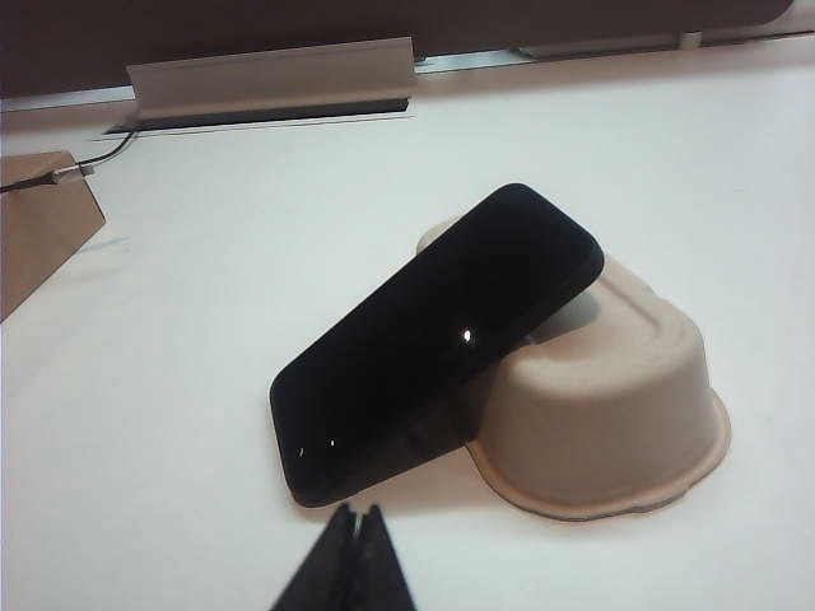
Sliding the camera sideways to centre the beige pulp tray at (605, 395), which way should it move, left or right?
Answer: right
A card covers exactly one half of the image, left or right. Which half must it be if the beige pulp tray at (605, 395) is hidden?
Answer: right
